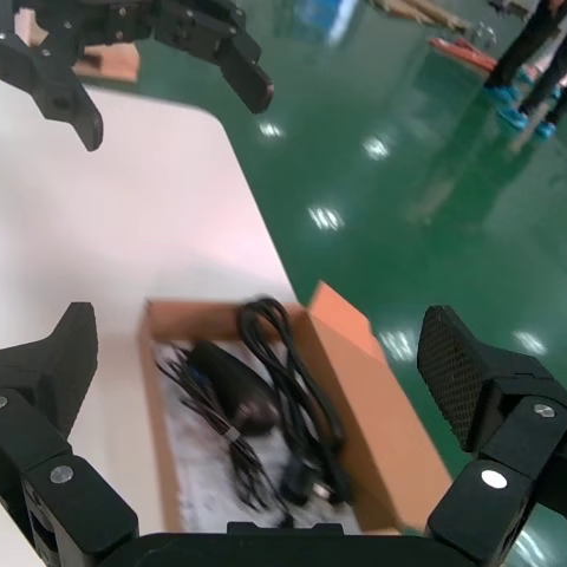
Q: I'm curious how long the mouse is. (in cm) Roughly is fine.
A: 10
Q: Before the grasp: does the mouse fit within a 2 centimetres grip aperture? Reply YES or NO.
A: NO
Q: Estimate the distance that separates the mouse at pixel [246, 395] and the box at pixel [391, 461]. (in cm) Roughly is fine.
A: 15
